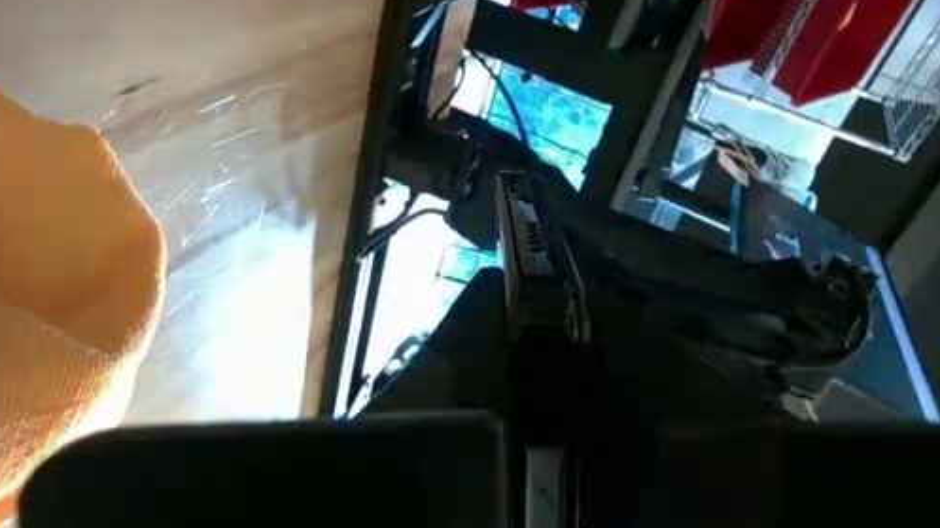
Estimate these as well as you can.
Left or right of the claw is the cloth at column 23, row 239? Left.
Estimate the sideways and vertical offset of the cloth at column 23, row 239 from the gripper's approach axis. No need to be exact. 16 cm to the left, 3 cm down.
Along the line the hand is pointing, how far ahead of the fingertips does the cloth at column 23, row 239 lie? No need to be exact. 8 cm.
